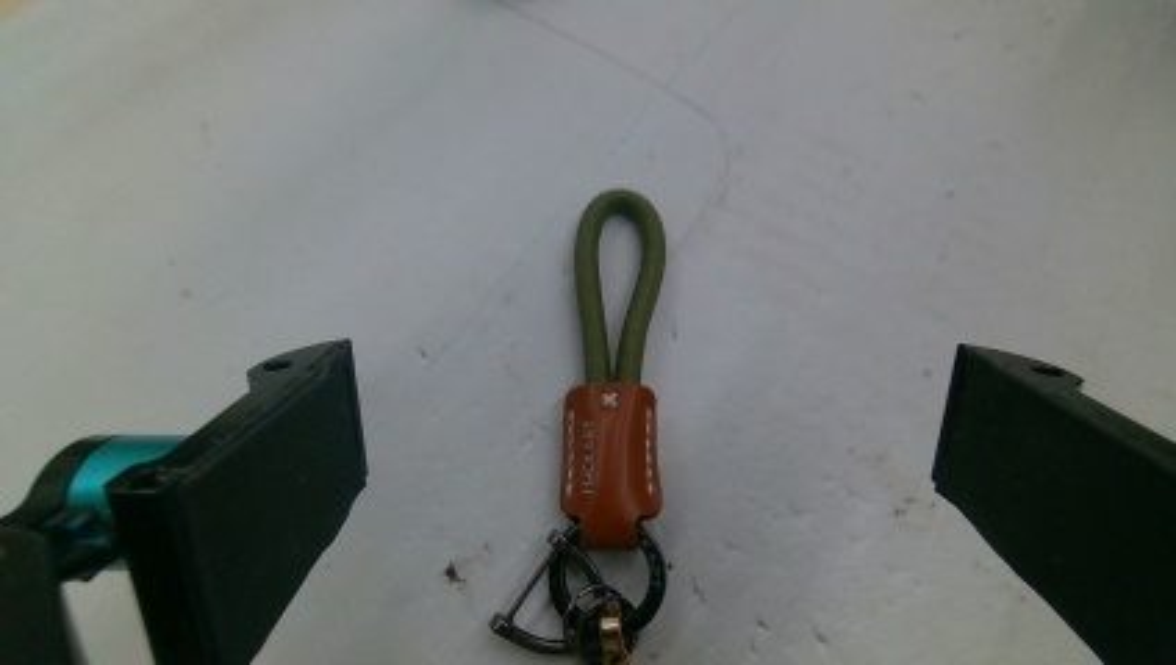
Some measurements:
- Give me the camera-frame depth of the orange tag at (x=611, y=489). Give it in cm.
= 14.2
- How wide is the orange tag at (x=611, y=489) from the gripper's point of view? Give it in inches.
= 0.9
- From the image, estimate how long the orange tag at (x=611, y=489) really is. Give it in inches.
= 1.5
